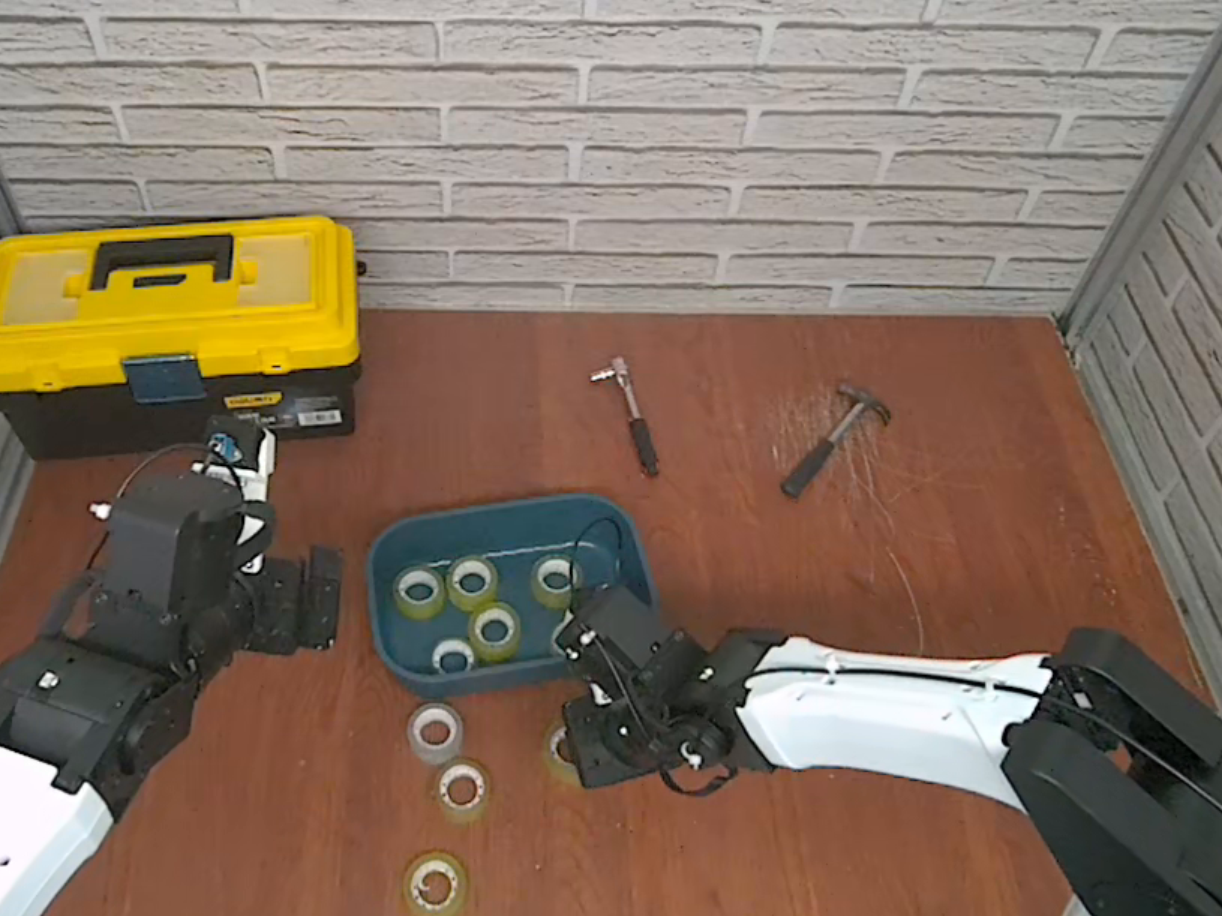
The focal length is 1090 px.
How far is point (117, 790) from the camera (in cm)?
51.2
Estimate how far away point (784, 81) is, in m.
1.05
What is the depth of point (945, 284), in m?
1.24
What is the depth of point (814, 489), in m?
1.08
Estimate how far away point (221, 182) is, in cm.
114.0
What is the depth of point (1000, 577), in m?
1.02
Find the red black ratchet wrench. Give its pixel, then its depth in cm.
(648, 458), 110.0 cm
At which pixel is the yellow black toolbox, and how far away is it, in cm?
(83, 339), 99.0 cm
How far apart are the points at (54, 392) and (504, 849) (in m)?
0.56
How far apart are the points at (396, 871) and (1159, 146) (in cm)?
99.5
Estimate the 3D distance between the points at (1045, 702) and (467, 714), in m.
0.52
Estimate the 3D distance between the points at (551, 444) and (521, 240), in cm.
23.8
